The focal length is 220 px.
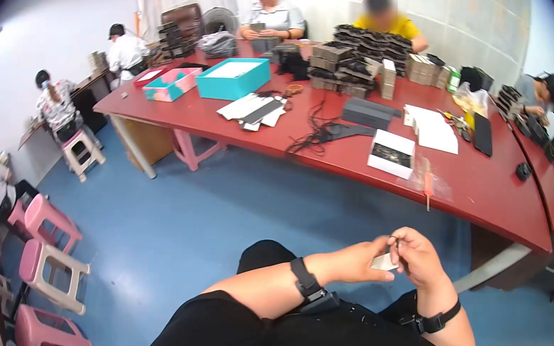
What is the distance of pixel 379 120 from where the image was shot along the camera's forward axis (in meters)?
0.53

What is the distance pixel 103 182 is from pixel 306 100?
177.1 cm

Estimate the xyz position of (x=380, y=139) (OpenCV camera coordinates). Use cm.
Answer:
(24.2, -8.0, 46.8)

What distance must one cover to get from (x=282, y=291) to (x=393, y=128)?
473 mm

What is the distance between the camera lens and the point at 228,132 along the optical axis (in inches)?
21.83

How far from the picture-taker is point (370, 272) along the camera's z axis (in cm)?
32.7

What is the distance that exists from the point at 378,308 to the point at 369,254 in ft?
2.35

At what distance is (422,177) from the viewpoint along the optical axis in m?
0.40

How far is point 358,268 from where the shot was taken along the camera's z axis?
322 millimetres

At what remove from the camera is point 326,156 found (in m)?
0.46

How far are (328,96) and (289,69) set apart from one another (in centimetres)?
26.9

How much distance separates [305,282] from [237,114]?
0.44m

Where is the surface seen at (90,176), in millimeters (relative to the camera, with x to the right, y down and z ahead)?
(-1684, -5, 1438)

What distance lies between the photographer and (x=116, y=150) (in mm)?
1717

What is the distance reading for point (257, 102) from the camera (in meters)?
0.61

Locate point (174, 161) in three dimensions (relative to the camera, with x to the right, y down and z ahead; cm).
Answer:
(-83.0, -9.9, 163.1)

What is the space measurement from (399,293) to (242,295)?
951 millimetres

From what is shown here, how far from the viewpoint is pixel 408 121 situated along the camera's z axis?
0.53 metres
